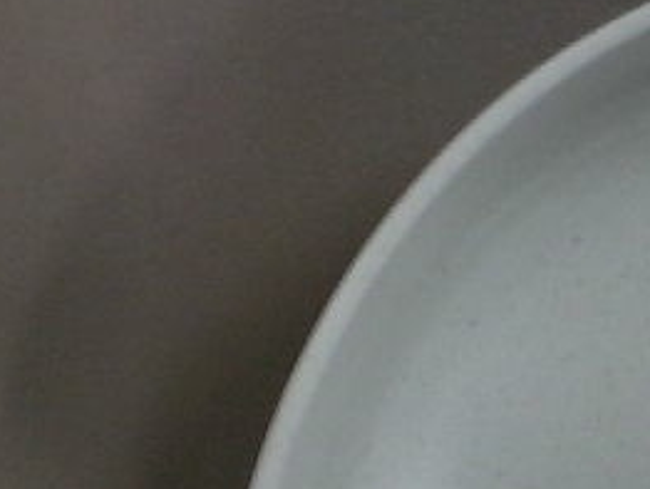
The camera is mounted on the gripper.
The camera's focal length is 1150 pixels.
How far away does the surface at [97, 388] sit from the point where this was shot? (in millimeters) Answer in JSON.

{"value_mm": 164}

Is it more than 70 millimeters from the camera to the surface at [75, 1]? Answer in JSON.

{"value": true}

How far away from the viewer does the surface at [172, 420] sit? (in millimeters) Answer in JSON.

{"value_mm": 169}

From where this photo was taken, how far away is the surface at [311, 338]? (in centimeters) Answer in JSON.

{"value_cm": 16.9}

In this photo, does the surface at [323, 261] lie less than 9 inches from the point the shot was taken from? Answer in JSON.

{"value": true}

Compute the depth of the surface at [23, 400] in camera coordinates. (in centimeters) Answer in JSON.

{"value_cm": 16.1}

